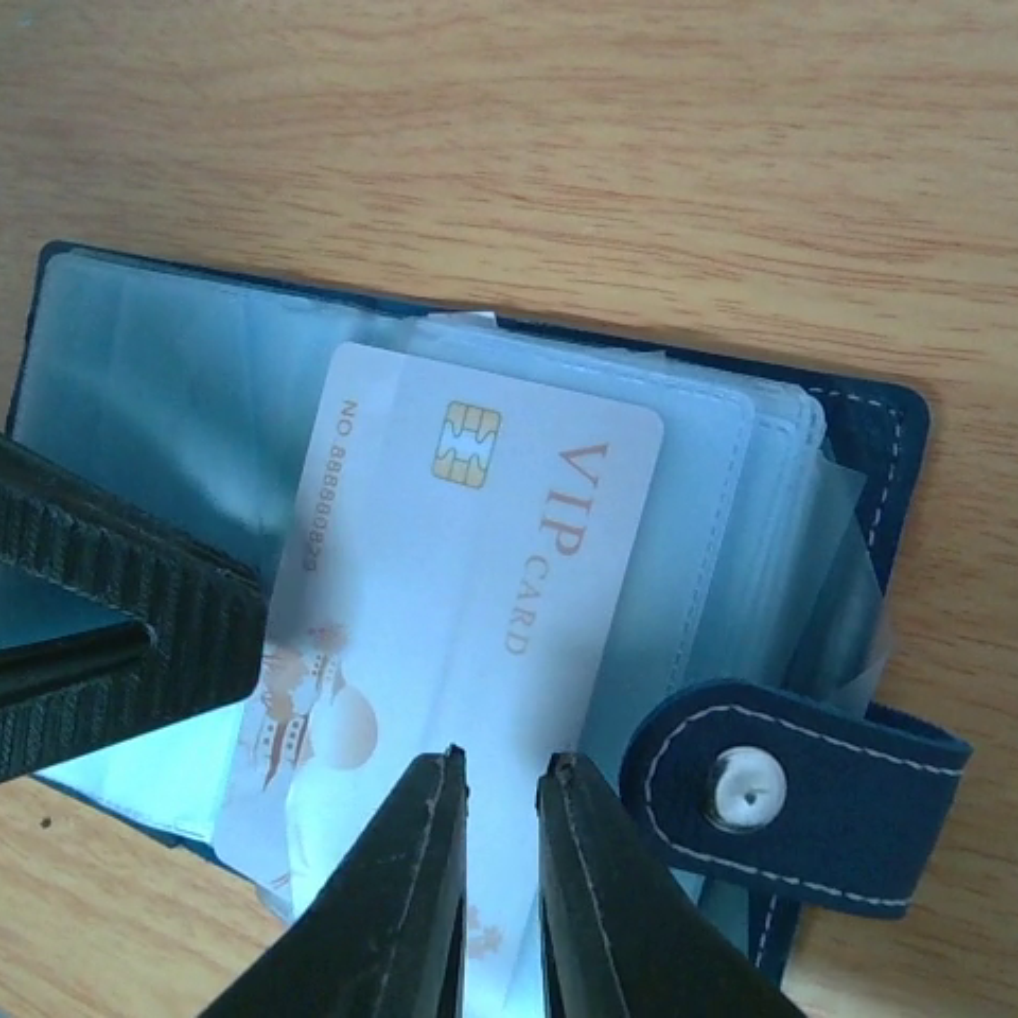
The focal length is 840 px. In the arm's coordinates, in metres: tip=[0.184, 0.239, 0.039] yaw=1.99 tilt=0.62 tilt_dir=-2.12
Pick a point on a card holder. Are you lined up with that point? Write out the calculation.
Card holder: at (217, 482)
Where the gripper would land if it went straight down: (549, 763)
Offset right in the image ≈ -0.062 m
Offset up in the image ≈ 0.040 m
Image right, in the arm's axes = (cos(yaw), sin(yaw)) = (cos(1.99), sin(1.99)) = (-0.407, 0.913)
Image up, in the arm's axes = (-sin(yaw), cos(yaw)) = (-0.913, -0.407)
Move = offset right × image right + offset up × image up = -0.062 × (-0.407, 0.913) + 0.040 × (-0.913, -0.407) = (-0.011, -0.073) m
Target = tip + move = (0.184, 0.239) + (-0.011, -0.073) = (0.173, 0.166) m
Length of the move = √((-0.011)² + (-0.073)²) = 0.074 m
Lined up (within 0.02 m)? 0.074 ≥ 0.02, so no
